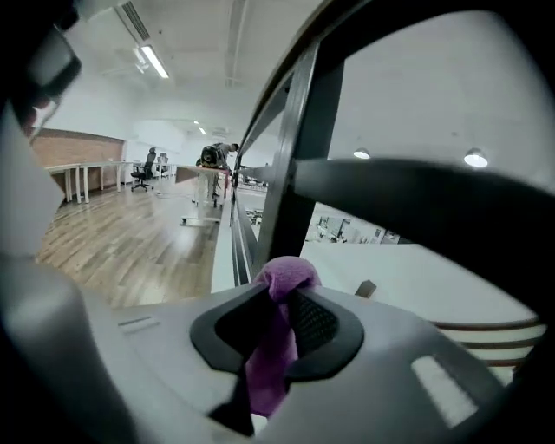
Please tell me whether the surface at (200, 235) or the surface at (184, 220) is farther from the camera.
Answer: the surface at (184, 220)
Which one's nearer, the surface at (160, 228) or the surface at (226, 106)?
Answer: the surface at (160, 228)
I want to know how far the surface at (223, 287) is from the camera.
Answer: 0.74 m
Work out how far the surface at (377, 122) is from the camera's viewpoint.
Answer: 2.96 m
What depth does the camera see the surface at (382, 277) at?
Answer: 1.17 m
Please compute the straight-line distance between the surface at (382, 277) and the surface at (160, 228).
Answer: 2.69 m
